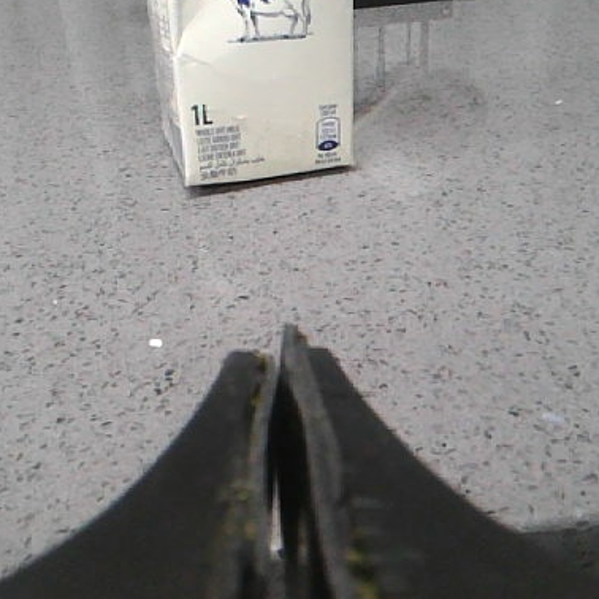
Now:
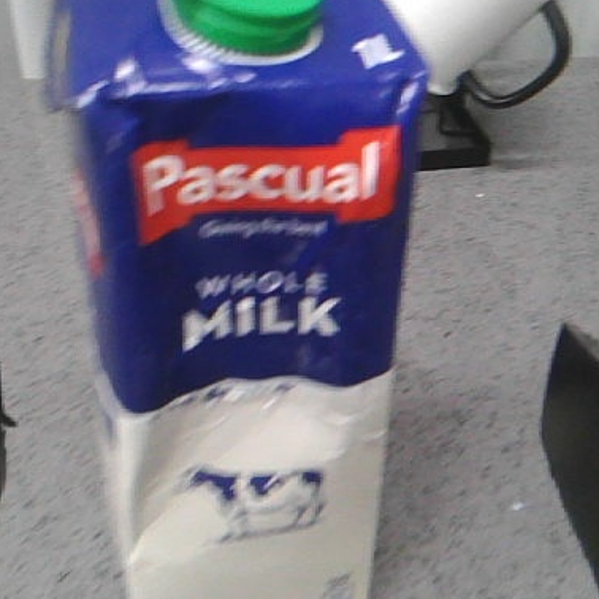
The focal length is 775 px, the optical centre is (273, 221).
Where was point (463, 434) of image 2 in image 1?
[428, 103]
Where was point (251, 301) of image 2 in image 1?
out of view
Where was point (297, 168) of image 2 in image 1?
out of view
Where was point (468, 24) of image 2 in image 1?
out of view
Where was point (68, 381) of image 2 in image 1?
[115, 103]
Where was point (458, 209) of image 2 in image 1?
[427, 18]
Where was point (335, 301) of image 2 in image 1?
out of view
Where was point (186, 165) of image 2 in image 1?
out of view
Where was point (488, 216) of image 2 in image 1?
[452, 19]
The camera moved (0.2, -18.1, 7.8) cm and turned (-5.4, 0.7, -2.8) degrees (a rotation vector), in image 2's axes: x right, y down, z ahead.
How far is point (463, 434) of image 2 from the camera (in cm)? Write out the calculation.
In image 1: (428, 103)
Lens distortion: small
Without the rotation = (428, 103) rotated by (5.4, -0.7, 2.8) degrees = (428, 35)
Disparity in y = 35 - 434 = -399 px
Pixels from centre = 35 - 221 = -186 px
Depth = (focal length * move down - pixels from centre * move ahead) / disparity = (775 * (-18.1) - (-186) * 7.8) / (-399) = (-14027.5 - (-1450.8)) / (-399) = -12576.7 / (-399) = 31.5 cm
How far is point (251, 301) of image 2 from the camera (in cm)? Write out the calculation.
In image 1: out of view, so can't triangulate
Estimated depth ~ 17.2 cm
